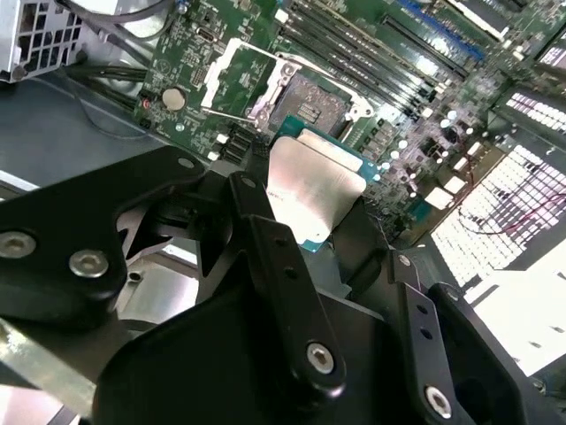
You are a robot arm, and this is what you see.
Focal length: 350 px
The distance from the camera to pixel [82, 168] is 241 millimeters.
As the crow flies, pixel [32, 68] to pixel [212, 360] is 293 millimeters.
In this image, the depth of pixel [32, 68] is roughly 258 millimeters.
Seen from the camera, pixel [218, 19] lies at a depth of 286 millimeters.
